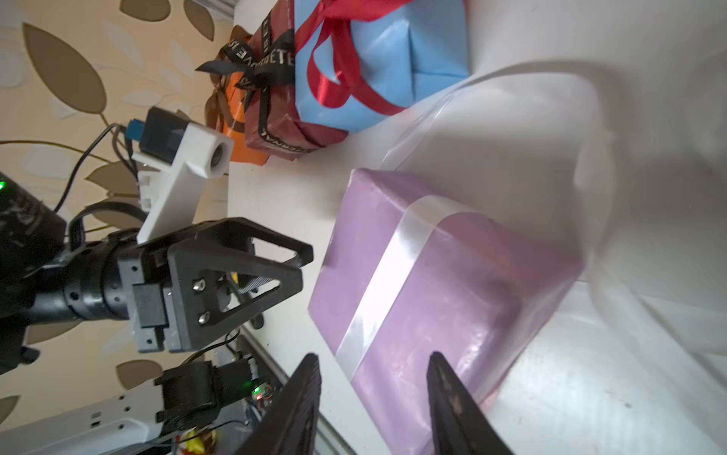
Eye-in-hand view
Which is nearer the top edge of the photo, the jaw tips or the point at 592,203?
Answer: the point at 592,203
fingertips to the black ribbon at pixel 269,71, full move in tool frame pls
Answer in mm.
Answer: left by 101 mm / up by 100 mm / forward by 221 mm
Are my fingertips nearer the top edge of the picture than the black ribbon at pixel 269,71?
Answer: no
